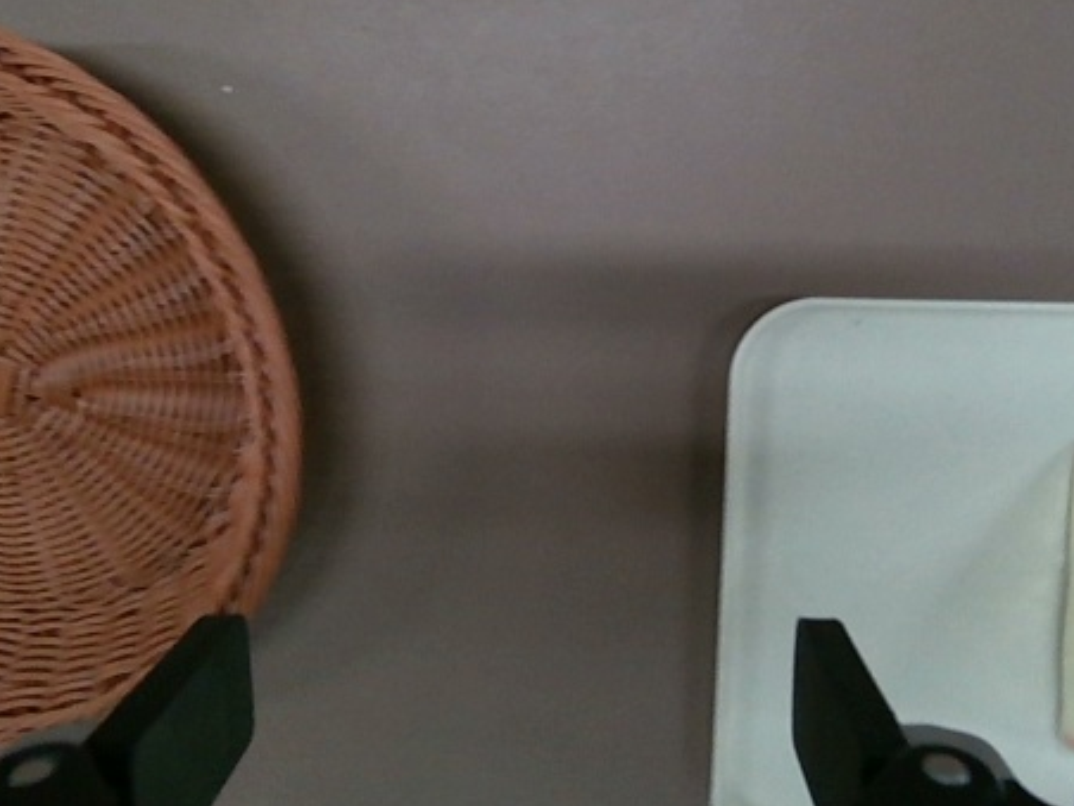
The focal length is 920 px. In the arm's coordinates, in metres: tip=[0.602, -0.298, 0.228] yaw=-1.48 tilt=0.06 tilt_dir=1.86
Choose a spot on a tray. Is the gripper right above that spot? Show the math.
Tray: at (877, 464)
Going straight down, the gripper lands at: (600, 361)
Gap right in the image ≈ 0.118 m
Gap up in the image ≈ -0.045 m
Image right, in the arm's axes = (cos(yaw), sin(yaw)) = (cos(-1.48), sin(-1.48)) = (0.091, -0.996)
Image up, in the arm's axes = (-sin(yaw), cos(yaw)) = (0.996, 0.091)
Move = gap right × image right + gap up × image up = 0.118 × (0.091, -0.996) + (-0.045) × (0.996, 0.091) = (-0.034, -0.122) m
Target = tip + move = (0.602, -0.298) + (-0.034, -0.122) = (0.568, -0.420) m
Distance to move = √((-0.034)² + (-0.122)²) = 0.127 m
Lined up (within 0.02 m)? 0.127 ≥ 0.02, so no
